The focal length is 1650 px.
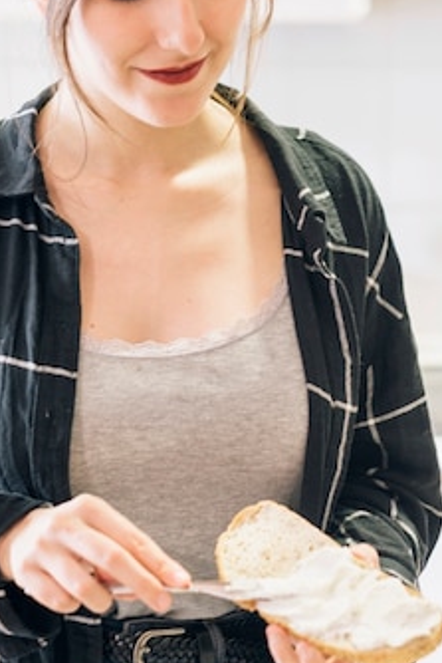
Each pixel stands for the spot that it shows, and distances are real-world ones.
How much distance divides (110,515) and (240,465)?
0.29 meters

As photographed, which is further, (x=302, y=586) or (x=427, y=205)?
(x=427, y=205)

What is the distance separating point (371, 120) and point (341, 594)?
1901 millimetres

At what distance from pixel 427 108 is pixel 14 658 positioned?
1.86 metres

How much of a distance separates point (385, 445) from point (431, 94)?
63.4 inches

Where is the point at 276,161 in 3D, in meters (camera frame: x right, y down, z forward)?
(0.05, -0.16, 1.55)

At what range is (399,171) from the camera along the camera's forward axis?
3.03 m

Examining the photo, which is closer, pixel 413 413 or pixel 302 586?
pixel 302 586

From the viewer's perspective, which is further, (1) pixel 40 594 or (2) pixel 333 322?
(2) pixel 333 322

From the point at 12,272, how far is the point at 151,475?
0.71 feet

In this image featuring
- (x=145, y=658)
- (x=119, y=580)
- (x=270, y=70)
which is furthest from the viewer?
(x=270, y=70)

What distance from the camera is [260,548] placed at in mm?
1281

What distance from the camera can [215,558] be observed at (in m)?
1.41

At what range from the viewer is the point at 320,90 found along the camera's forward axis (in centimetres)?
302

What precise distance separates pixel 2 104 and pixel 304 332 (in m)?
1.71

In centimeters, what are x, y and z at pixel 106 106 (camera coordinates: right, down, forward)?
(-10, -20, 149)

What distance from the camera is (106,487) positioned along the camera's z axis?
1.41m

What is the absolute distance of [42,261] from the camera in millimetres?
1458

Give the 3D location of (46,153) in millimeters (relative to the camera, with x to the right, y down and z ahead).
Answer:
(-161, -164, 1522)

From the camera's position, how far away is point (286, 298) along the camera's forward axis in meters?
1.48

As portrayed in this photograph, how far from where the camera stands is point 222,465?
1429 millimetres

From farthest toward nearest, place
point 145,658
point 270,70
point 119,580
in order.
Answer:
point 270,70
point 145,658
point 119,580

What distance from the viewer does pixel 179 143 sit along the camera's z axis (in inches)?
60.8
